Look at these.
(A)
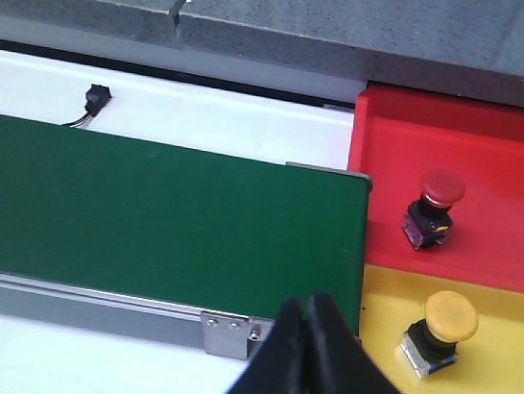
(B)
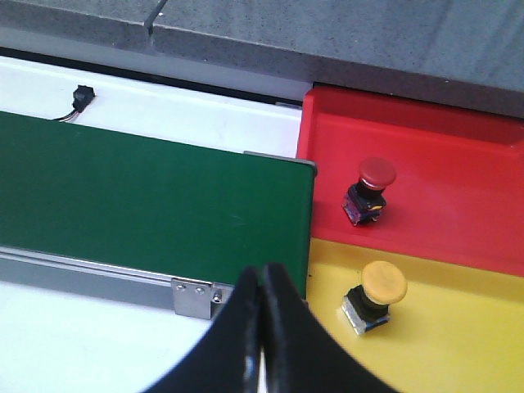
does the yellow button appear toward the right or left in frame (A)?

Right

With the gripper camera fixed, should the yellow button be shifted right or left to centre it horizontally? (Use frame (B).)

Left

